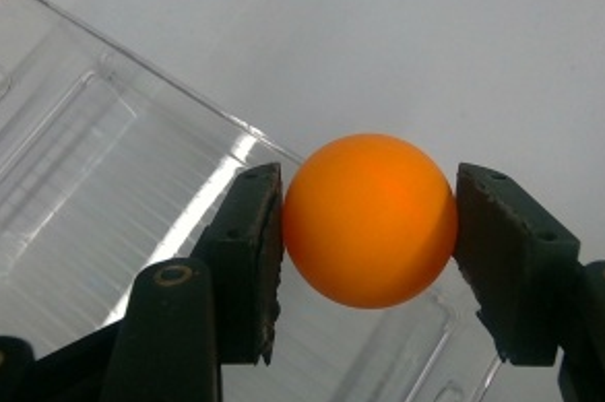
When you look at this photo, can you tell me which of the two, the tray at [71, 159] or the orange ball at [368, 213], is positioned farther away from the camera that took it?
tray

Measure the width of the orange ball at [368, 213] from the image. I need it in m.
0.034

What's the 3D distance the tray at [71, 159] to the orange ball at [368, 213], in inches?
8.9

